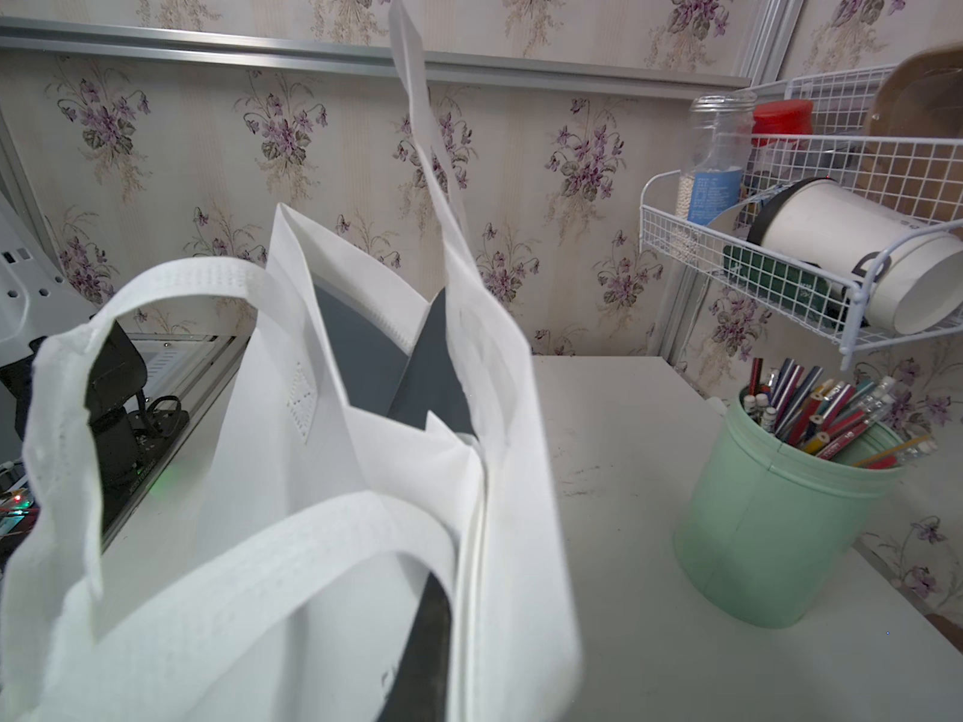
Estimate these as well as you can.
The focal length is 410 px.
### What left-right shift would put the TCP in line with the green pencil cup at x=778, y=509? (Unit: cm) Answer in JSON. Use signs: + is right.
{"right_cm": 23.1}

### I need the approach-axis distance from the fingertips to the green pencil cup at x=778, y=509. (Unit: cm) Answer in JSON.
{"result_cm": 15.2}

